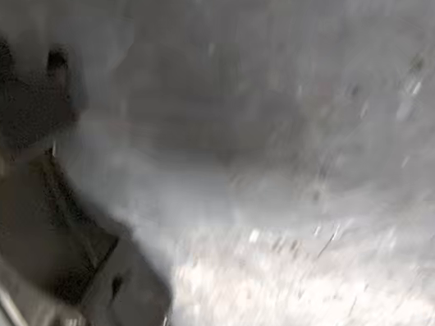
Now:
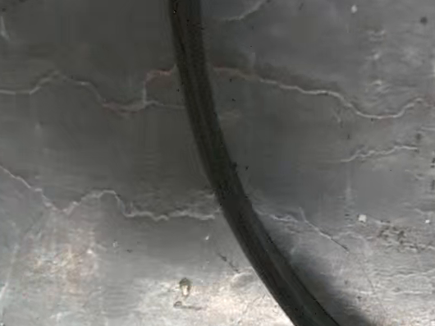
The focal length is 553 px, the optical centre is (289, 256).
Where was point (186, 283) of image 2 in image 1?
hidden
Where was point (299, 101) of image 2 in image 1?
[175, 138]
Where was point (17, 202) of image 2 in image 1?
out of view
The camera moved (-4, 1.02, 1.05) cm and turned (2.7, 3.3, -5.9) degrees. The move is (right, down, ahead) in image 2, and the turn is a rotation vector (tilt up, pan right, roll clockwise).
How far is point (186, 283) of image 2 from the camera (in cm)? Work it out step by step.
In image 1: hidden, so can't triangulate
Depth ~ 15.1 cm
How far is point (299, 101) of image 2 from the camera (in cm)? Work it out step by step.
In image 1: (175, 138)
Lens distortion: small, but non-square pixels can throw off triangulation
Depth ~ 14.2 cm
